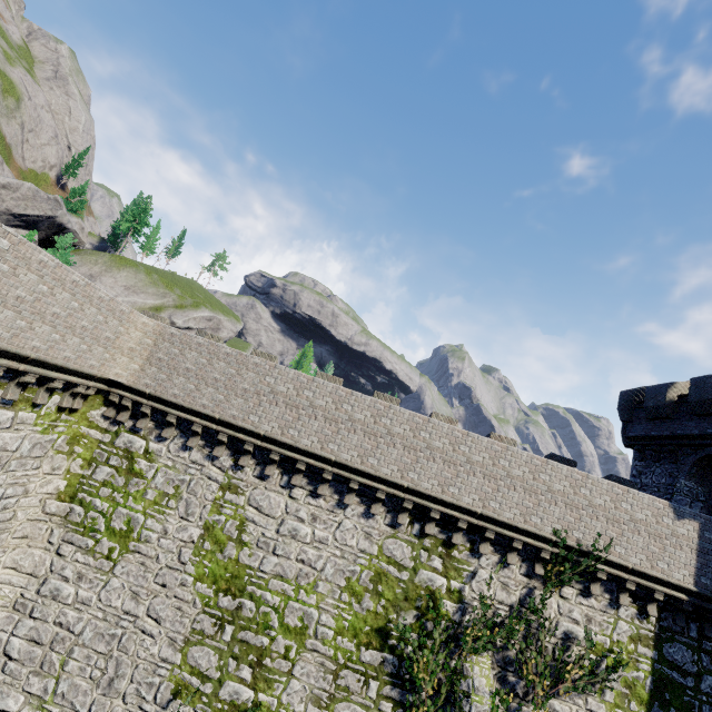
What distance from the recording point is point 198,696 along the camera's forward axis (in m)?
11.2

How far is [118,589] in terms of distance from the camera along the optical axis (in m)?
11.8

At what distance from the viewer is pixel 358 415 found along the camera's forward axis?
13.0m

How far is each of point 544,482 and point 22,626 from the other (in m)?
18.0

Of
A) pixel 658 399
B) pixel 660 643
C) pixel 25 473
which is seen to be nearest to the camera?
pixel 25 473

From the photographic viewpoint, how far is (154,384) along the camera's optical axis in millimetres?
12984

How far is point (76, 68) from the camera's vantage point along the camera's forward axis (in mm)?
79562

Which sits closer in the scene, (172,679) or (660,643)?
(172,679)

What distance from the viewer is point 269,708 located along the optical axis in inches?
441

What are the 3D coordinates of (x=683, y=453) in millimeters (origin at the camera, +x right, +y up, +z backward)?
(15976, -4747, -17359)

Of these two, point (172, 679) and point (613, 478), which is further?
point (613, 478)

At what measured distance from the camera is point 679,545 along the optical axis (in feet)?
40.7

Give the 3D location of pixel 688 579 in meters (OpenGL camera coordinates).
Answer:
(11.35, -7.62, -12.16)

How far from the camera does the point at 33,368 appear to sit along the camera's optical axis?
9.83 m

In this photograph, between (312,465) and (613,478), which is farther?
(613,478)

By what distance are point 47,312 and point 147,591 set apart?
9.38 metres

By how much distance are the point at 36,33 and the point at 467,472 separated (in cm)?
12121

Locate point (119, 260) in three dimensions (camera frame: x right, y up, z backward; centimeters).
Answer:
(-3277, 1318, -4934)

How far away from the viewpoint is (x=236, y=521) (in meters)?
12.5

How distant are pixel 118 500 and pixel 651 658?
19.0m

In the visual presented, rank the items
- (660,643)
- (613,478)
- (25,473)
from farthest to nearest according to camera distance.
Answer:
(613,478)
(660,643)
(25,473)

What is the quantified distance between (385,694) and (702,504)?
54.1ft

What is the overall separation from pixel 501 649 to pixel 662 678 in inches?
221
